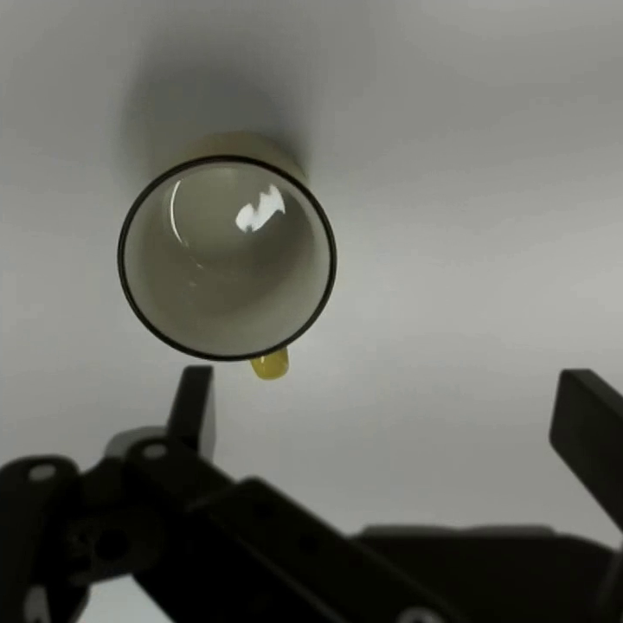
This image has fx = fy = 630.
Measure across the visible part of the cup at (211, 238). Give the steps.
Real size ≈ 9.3 cm
Edges: (138, 195), (324, 304)
Size in the image = √((324 − 138)² + (304 − 195)²) = 216 px
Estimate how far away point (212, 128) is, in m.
0.33
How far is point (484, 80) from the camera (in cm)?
31.9
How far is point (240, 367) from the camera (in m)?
0.40
